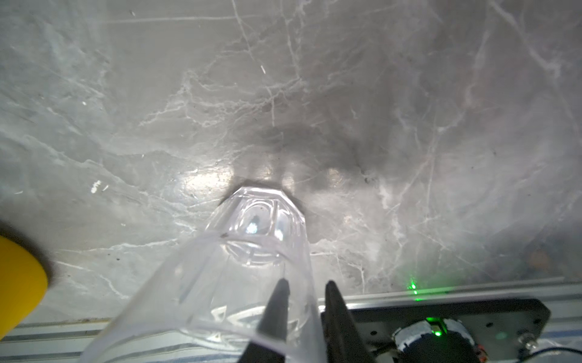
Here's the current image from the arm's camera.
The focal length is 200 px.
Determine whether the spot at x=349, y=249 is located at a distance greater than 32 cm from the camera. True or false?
False.
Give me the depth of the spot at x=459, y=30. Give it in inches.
4.0
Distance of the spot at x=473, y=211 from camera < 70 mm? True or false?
False.
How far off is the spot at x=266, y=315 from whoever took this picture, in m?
0.074
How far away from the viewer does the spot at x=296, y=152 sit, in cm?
12.7
